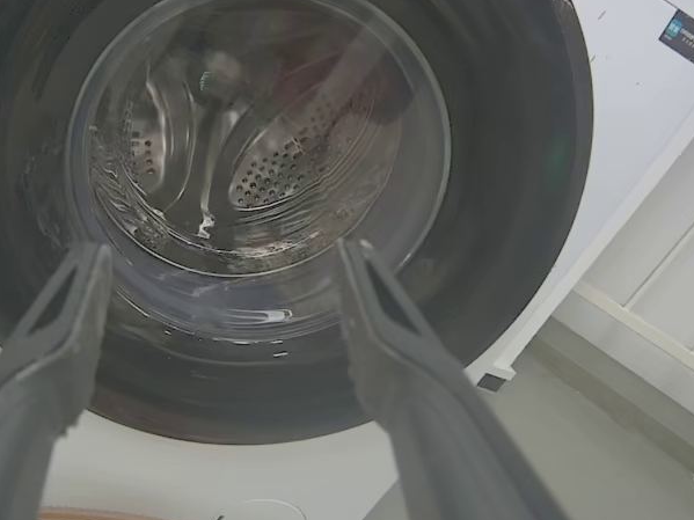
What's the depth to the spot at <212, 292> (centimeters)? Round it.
54
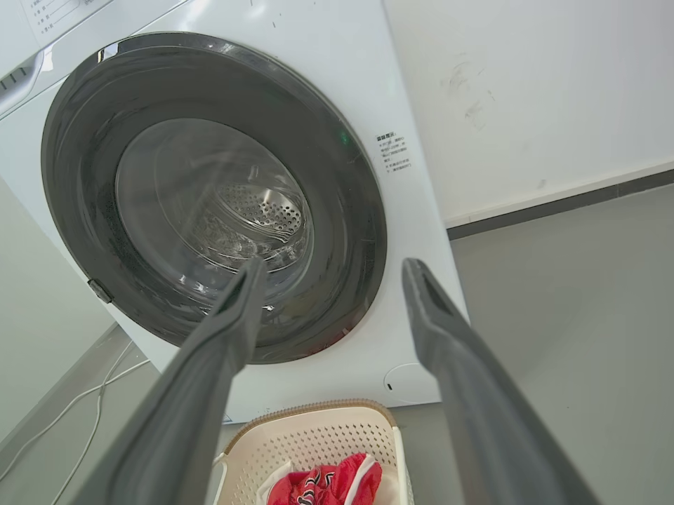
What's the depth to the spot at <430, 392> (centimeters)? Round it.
63
